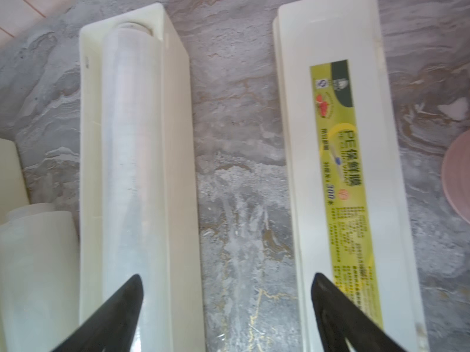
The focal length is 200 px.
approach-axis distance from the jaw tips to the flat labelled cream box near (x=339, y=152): 9.8 centimetres
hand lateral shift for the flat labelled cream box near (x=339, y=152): 9.4 centimetres right
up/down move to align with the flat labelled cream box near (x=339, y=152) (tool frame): 2.7 centimetres up
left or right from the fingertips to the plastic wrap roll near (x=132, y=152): Left
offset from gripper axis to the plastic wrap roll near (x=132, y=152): 8.2 centimetres left, 2.9 centimetres up
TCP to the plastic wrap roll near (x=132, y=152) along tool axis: 9.2 centimetres
